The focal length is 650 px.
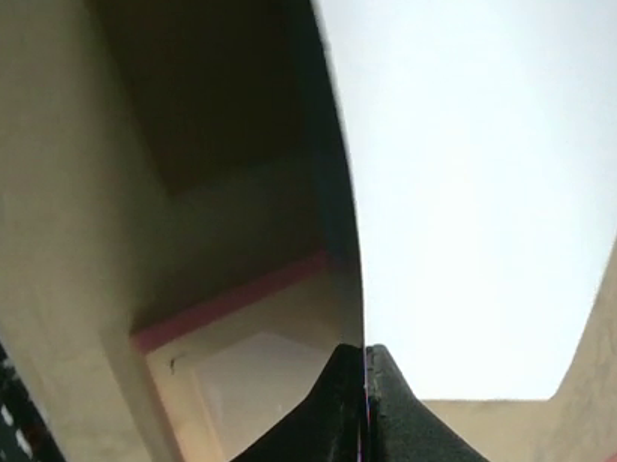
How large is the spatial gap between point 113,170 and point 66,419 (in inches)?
4.11

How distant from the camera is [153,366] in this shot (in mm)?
280

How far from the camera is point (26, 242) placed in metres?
0.246

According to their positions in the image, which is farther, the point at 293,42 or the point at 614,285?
the point at 614,285

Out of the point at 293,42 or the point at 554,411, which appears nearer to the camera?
the point at 293,42

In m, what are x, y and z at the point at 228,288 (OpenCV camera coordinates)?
(-0.035, 0.026, 0.295)

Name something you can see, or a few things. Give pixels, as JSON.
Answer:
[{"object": "sheet", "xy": [502, 144]}]

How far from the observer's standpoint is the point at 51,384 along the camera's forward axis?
0.866 feet

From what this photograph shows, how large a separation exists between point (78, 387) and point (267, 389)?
9.0 cm

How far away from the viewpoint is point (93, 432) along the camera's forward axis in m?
0.279

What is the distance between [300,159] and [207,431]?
13.4cm

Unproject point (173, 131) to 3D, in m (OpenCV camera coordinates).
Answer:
(-0.052, -0.038, 0.263)

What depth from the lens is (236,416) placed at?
31.3cm

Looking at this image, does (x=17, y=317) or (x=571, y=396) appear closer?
(x=17, y=317)

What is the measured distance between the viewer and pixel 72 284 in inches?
10.17

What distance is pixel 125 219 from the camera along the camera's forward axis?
0.861ft

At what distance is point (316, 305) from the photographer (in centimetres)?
32.0
